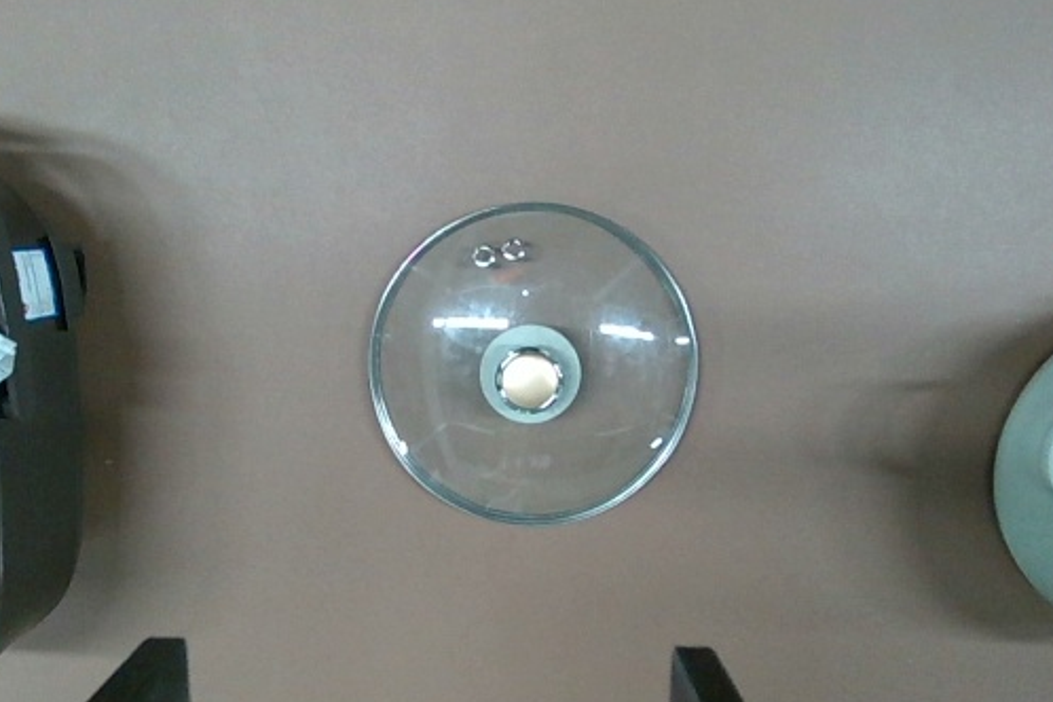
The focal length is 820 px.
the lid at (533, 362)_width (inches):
9.5
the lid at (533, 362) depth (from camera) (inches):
21.6
